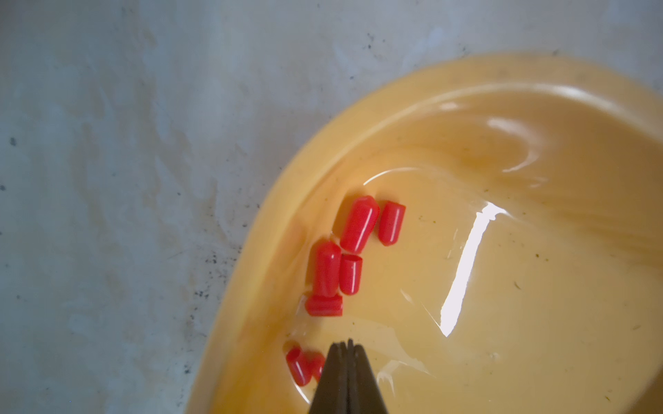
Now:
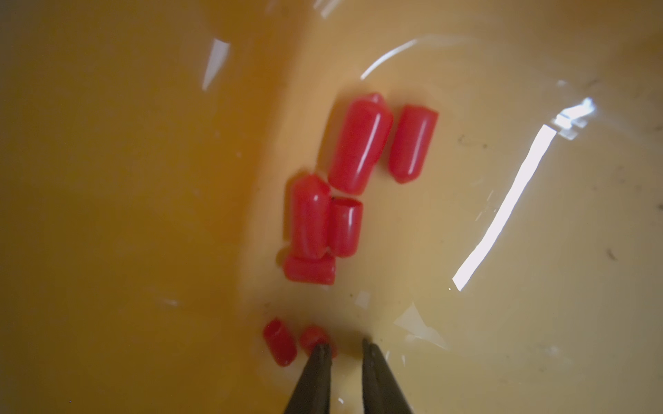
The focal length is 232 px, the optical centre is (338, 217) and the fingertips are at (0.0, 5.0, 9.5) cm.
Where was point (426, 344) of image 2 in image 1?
[409, 369]
